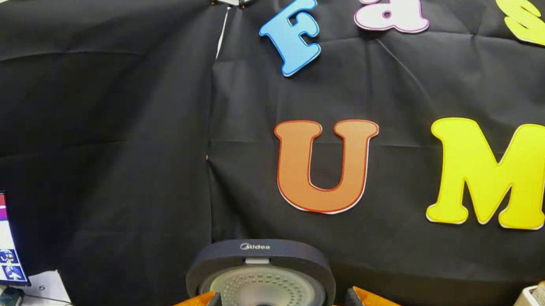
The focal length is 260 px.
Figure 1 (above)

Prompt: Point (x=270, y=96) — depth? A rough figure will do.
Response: Approximately 842 millimetres.

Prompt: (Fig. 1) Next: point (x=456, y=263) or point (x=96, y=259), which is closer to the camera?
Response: Point (x=456, y=263).

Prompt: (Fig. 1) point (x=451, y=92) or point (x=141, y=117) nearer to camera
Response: Point (x=451, y=92).

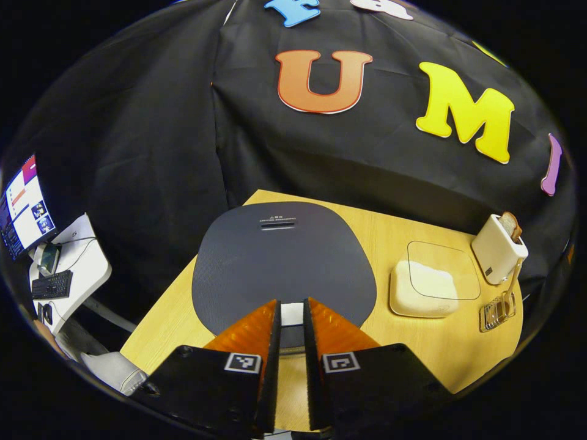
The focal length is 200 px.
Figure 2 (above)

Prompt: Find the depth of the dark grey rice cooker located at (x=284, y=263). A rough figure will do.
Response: Approximately 205 millimetres.

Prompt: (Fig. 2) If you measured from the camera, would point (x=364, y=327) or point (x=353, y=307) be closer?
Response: Point (x=353, y=307).

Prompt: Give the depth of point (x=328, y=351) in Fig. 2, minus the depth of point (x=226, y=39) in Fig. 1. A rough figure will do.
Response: -913 millimetres.

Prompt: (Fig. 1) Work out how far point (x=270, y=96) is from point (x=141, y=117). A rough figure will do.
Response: Approximately 453 millimetres.

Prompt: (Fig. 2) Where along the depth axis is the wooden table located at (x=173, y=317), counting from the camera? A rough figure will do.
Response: Approximately 290 millimetres.

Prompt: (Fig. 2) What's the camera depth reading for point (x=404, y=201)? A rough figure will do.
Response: Approximately 547 millimetres.

